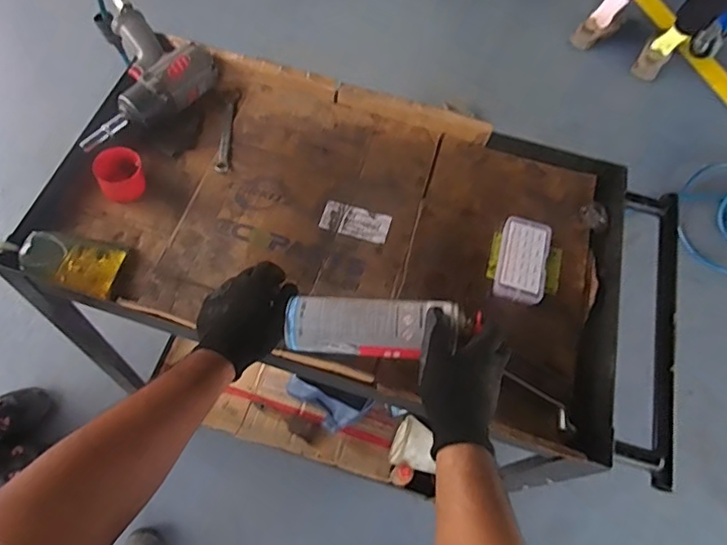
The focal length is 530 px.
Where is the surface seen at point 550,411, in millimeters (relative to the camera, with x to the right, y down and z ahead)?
(235, 176, 695)

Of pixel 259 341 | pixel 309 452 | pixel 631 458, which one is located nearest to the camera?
pixel 259 341

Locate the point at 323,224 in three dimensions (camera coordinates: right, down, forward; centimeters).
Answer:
(-6.1, -7.1, 79.2)

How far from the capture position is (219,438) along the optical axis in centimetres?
136.6

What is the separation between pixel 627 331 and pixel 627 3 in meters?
1.95

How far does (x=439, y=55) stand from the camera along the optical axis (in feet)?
7.97

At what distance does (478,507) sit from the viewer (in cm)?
44.1

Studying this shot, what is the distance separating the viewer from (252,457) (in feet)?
4.50

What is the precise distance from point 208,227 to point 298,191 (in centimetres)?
14.7

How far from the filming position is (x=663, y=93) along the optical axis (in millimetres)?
2265

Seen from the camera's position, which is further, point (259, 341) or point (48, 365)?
point (48, 365)

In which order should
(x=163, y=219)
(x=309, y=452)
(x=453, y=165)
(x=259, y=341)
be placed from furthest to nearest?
(x=309, y=452), (x=453, y=165), (x=163, y=219), (x=259, y=341)

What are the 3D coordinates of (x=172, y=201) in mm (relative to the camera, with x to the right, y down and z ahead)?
(-288, -108, 780)

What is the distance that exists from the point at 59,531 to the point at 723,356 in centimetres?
205.4

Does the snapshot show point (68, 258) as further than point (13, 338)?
No

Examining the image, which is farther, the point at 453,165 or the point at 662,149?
the point at 662,149

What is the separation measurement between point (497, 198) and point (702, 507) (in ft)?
4.78

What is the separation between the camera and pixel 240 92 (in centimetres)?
89.2

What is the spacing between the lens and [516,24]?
2383 millimetres

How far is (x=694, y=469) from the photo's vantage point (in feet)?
5.70

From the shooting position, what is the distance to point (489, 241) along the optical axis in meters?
0.81

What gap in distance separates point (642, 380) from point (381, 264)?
37.5cm

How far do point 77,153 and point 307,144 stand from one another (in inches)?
13.88
